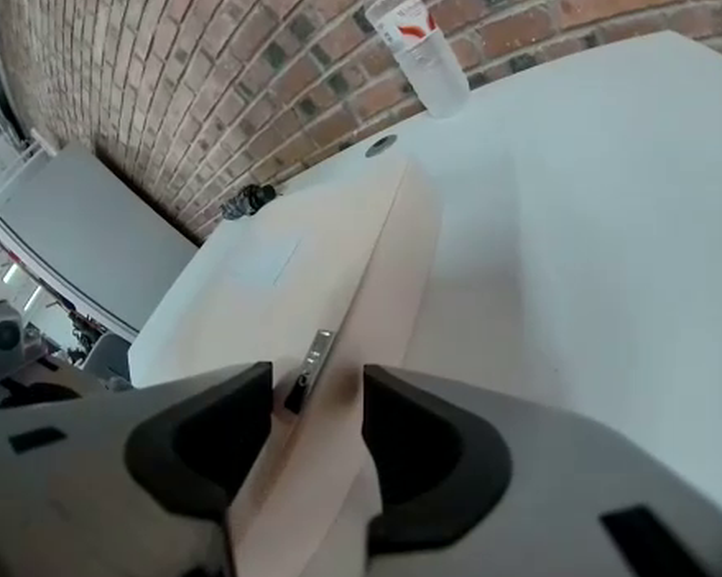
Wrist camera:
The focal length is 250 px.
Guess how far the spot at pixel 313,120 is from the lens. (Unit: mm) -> 426 millimeters
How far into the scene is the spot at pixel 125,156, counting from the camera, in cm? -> 67.1 centimeters
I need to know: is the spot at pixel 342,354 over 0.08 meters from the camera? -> Yes
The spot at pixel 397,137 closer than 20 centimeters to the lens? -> No
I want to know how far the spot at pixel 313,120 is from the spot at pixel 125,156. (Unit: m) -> 0.959 meters
